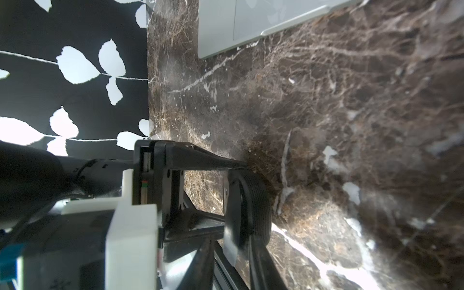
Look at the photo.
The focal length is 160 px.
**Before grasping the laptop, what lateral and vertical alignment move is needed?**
Right: 0.1 inches / up: 4.8 inches

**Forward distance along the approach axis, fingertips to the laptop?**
About 5.8 inches

